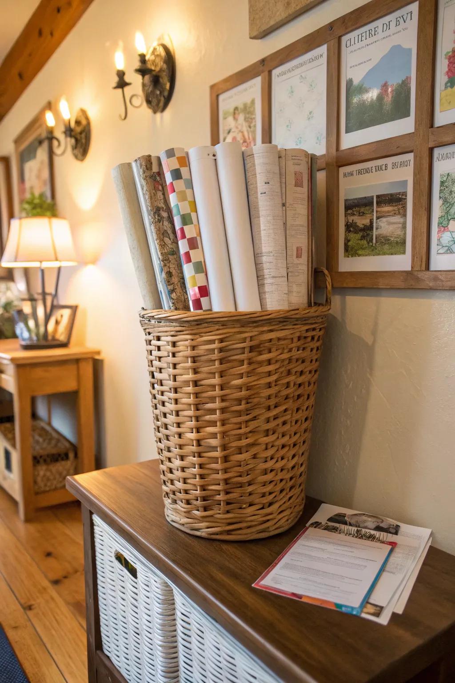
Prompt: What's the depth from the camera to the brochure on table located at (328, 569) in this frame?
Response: ~3.7 ft.

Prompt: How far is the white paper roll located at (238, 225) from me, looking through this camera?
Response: ~4.0 ft.

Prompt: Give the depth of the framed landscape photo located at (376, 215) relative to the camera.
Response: ~4.2 ft.

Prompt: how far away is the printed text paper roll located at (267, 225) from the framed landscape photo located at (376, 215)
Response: ~0.7 ft.

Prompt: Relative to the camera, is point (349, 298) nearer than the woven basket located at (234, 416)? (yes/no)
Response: No.

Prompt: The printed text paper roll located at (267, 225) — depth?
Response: ~4.0 ft.

